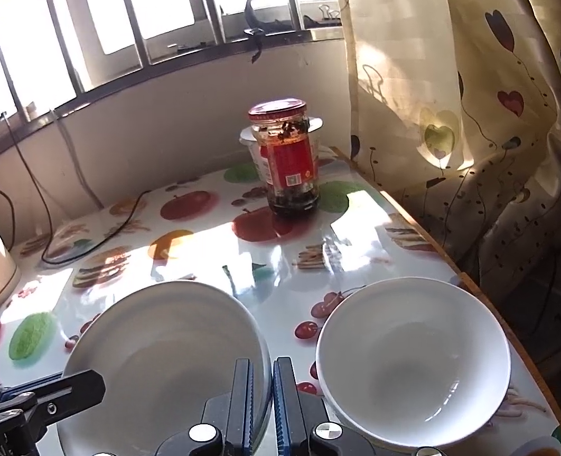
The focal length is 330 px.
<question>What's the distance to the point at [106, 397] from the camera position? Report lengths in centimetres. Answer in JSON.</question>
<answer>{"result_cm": 13.6}</answer>
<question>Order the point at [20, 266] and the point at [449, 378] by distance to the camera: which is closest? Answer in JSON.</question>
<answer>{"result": "point at [449, 378]"}</answer>
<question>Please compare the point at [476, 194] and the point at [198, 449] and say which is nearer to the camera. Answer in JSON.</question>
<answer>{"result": "point at [198, 449]"}</answer>
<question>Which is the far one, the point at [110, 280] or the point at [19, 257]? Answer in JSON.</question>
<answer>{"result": "point at [19, 257]"}</answer>
